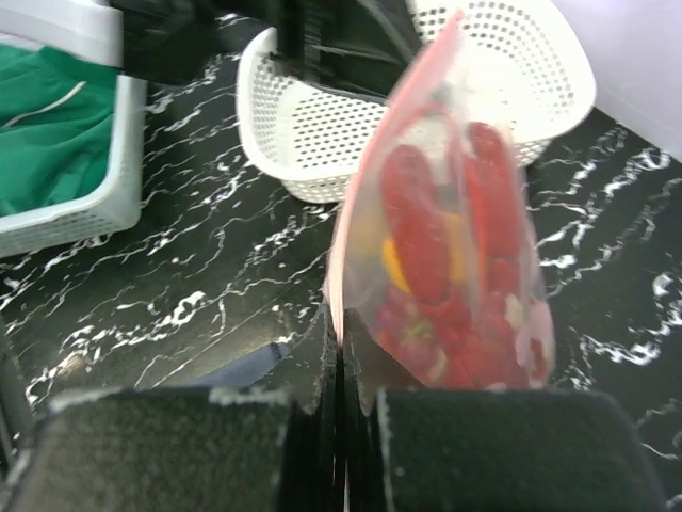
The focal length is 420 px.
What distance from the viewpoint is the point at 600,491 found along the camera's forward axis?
2.9cm

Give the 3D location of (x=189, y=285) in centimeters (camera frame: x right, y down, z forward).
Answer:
(-17.2, 2.7, 46.0)

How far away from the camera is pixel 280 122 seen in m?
0.53

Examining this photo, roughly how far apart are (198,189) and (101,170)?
106 mm

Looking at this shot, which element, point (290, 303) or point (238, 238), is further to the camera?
point (238, 238)

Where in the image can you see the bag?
(442,235)

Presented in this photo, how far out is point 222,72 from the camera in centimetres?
60.2

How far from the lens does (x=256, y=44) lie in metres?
0.50

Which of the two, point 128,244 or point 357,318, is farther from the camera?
point 128,244

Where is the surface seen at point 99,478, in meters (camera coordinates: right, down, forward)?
(-0.018, 0.016, 0.030)

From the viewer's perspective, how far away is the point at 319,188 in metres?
0.44

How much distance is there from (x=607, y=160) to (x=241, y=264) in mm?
428

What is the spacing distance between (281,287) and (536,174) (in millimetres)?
311

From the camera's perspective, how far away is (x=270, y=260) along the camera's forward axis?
46.1cm

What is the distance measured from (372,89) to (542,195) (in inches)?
11.64

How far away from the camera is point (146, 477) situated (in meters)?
0.03

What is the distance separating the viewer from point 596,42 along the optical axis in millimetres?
455

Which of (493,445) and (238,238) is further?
(238,238)
